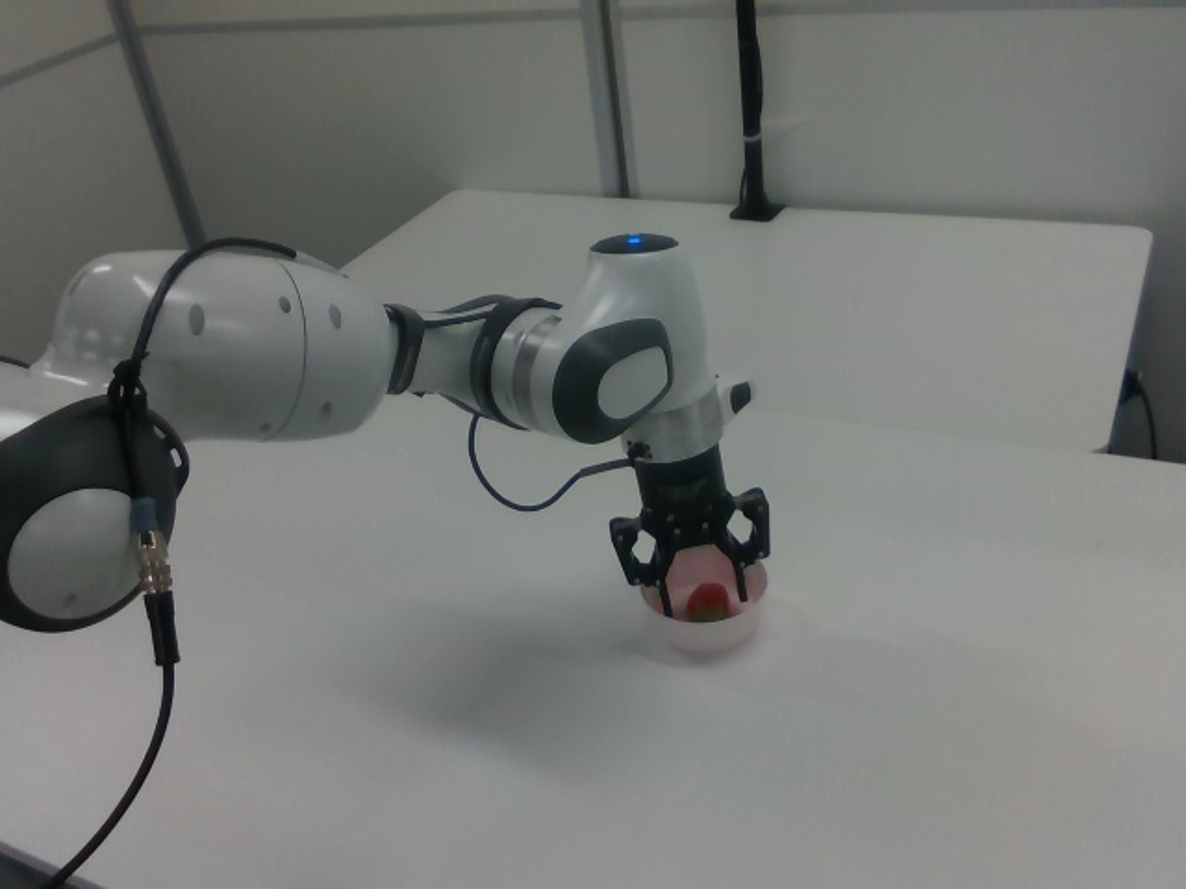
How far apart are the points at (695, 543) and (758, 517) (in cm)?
5.9
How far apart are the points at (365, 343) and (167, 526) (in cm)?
15.9
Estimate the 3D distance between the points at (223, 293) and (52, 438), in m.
0.124
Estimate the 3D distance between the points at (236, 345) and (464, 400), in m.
0.295
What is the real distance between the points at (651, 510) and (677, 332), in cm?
17.1
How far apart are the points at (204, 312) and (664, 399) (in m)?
0.390
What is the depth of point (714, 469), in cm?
94.0
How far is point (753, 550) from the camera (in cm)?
100.0
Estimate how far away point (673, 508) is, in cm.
94.0
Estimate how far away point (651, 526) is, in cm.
97.6
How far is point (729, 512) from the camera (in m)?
0.975
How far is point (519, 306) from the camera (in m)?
0.874
